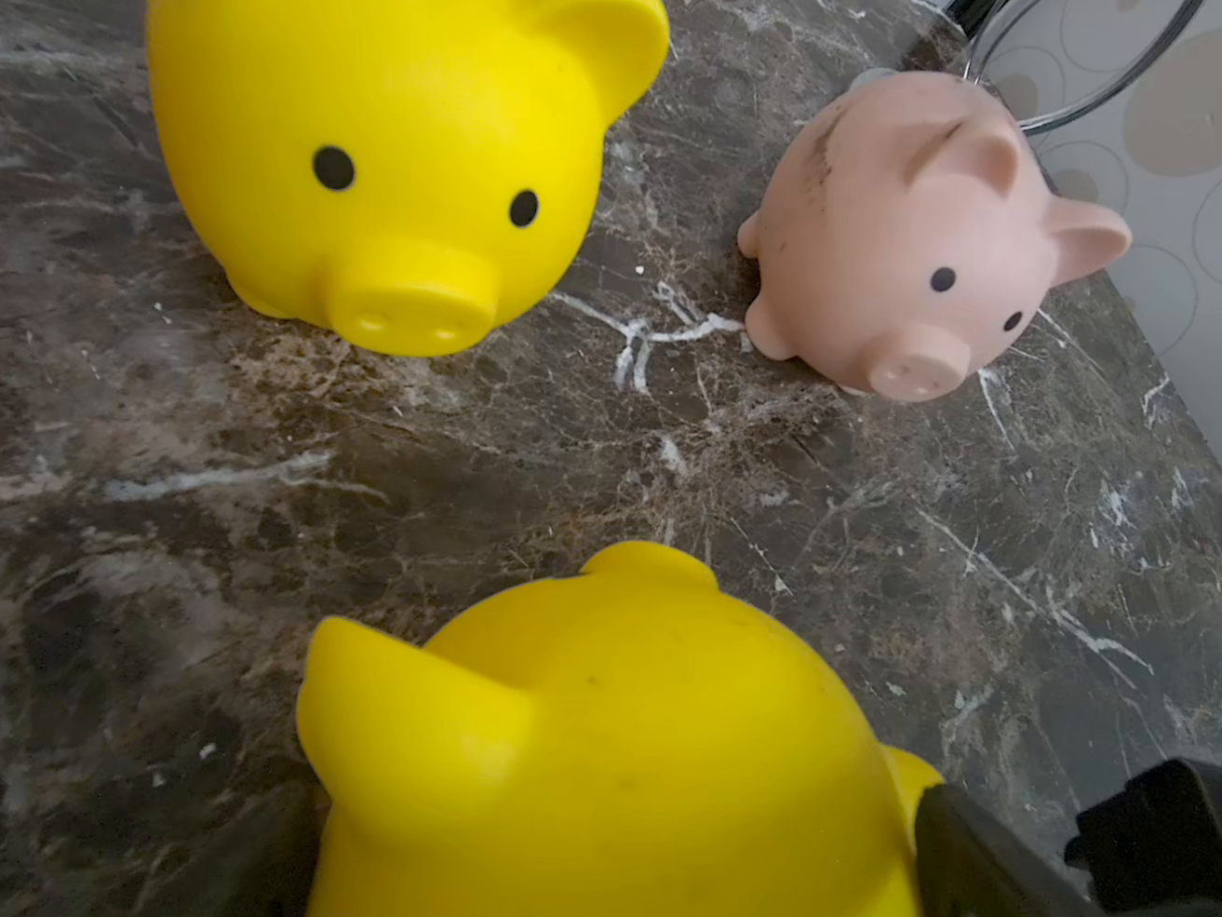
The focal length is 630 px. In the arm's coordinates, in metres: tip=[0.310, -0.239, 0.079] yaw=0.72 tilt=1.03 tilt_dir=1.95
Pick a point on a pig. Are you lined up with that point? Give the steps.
Pig: pixel (398, 70)
Going straight down, the gripper lands at: (612, 821)
Gap right in the picture ≈ -0.051 m
Gap up in the picture ≈ 0.110 m
Picture right, in the arm's axes = (cos(yaw), sin(yaw)) = (cos(0.72), sin(0.72)) = (0.752, 0.659)
Picture up, in the arm's axes = (-sin(yaw), cos(yaw)) = (-0.659, 0.752)
Move = gap right · picture right + gap up · picture up = -0.051 · (0.752, 0.659) + 0.110 · (-0.659, 0.752) = (-0.111, 0.049) m
Target = tip + move = (0.310, -0.239) + (-0.111, 0.049) = (0.199, -0.190) m
Length of the move = √((-0.111)² + 0.049²) = 0.121 m
Lined up (within 0.02 m)? 0.121 ≥ 0.02, so no
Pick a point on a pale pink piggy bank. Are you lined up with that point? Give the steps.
Pale pink piggy bank: pixel (913, 237)
Going straight down, the gripper lands at: (612, 821)
Gap right in the picture ≈ 0.107 m
Gap up in the picture ≈ 0.156 m
Picture right, in the arm's axes = (cos(yaw), sin(yaw)) = (cos(0.72), sin(0.72)) = (0.752, 0.659)
Picture up, in the arm's axes = (-sin(yaw), cos(yaw)) = (-0.659, 0.752)
Move = gap right · picture right + gap up · picture up = 0.107 · (0.752, 0.659) + 0.156 · (-0.659, 0.752) = (-0.022, 0.188) m
Target = tip + move = (0.310, -0.239) + (-0.022, 0.188) = (0.288, -0.051) m
Length of the move = √((-0.022)² + 0.188²) = 0.189 m
Lined up (within 0.02 m)? 0.189 ≥ 0.02, so no
